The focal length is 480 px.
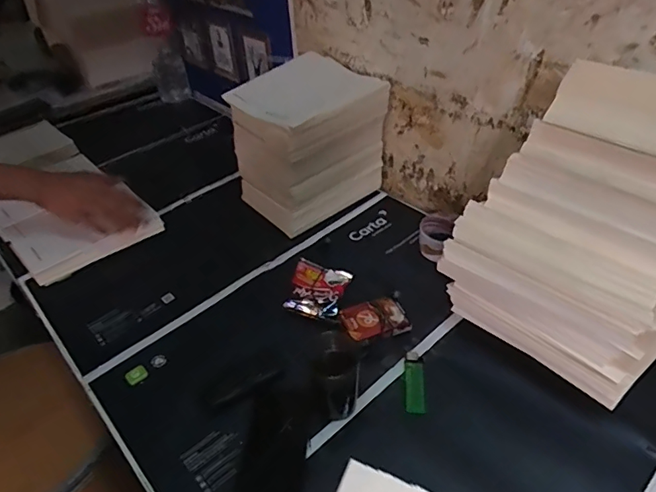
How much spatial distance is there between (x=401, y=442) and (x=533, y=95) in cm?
48.3

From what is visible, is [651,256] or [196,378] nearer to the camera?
[651,256]

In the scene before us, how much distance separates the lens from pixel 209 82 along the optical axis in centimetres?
133.0

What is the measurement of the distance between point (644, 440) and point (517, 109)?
44.0 centimetres

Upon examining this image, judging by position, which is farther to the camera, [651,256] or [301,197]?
[301,197]

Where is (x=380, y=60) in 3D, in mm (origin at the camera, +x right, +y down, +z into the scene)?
(90, -318, 821)

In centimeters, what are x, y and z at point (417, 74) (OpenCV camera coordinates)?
(14.5, -27.7, 77.6)

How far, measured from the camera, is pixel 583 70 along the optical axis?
18.68 inches

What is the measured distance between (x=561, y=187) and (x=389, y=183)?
0.456 metres

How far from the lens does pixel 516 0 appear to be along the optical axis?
1.991 feet

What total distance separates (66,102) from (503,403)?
1.444m

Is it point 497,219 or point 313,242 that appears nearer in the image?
point 497,219

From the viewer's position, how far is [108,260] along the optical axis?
0.905 meters

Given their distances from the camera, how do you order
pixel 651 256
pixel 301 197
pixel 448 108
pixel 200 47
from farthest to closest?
pixel 200 47, pixel 301 197, pixel 448 108, pixel 651 256

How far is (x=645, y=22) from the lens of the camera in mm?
518

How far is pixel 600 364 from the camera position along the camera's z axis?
49.2cm

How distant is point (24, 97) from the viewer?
1410mm

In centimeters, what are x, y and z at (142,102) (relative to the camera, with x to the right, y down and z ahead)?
(-55.1, -42.8, 142.5)

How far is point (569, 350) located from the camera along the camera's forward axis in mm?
521

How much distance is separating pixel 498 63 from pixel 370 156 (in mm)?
292

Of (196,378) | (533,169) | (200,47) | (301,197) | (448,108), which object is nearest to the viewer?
(533,169)

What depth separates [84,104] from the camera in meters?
1.394

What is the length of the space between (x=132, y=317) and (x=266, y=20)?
683mm
